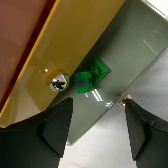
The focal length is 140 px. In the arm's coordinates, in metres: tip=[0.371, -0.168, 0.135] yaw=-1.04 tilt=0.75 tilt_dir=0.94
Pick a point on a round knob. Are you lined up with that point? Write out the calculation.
Round knob: at (56, 80)
Spot straight below the gripper: (123, 82)
Error right in the image ≈ -0.033 m
Error up in the image ≈ 0.024 m
Image right, in the arm's axes = (cos(yaw), sin(yaw)) = (cos(-1.04), sin(-1.04)) = (0.506, -0.862)
Image up, in the arm's axes = (-sin(yaw), cos(yaw)) = (0.862, 0.506)
Move = error right · image right + error up · image up = -0.033 · (0.506, -0.862) + 0.024 · (0.862, 0.506) = (0.004, 0.041) m
Target = tip + move = (0.371, -0.168) + (0.004, 0.041) = (0.375, -0.127) m
Length of the move = √(0.004² + 0.041²) = 0.041 m
Lined up (within 0.02 m)? 0.041 ≥ 0.02, so no
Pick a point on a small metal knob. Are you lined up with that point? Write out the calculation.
Small metal knob: at (122, 102)
Spot straight below the gripper: (123, 82)
Error right in the image ≈ 0.014 m
Error up in the image ≈ -0.018 m
Image right, in the arm's axes = (cos(yaw), sin(yaw)) = (cos(-1.04), sin(-1.04)) = (0.506, -0.862)
Image up, in the arm's axes = (-sin(yaw), cos(yaw)) = (0.862, 0.506)
Move = error right · image right + error up · image up = 0.014 · (0.506, -0.862) + (-0.018) · (0.862, 0.506) = (-0.008, -0.021) m
Target = tip + move = (0.371, -0.168) + (-0.008, -0.021) = (0.363, -0.189) m
Length of the move = √((-0.008)² + (-0.021)²) = 0.022 m
Lined up (within 0.02 m)? 0.022 ≥ 0.02, so no
